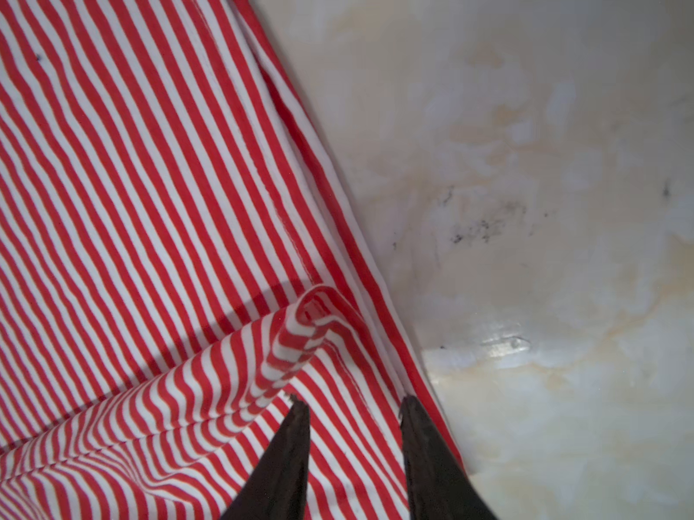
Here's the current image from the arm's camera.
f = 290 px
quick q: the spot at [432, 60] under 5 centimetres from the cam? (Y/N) N
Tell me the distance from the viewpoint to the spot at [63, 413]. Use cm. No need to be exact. about 16 centimetres
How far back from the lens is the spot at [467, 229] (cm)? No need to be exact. about 10 centimetres
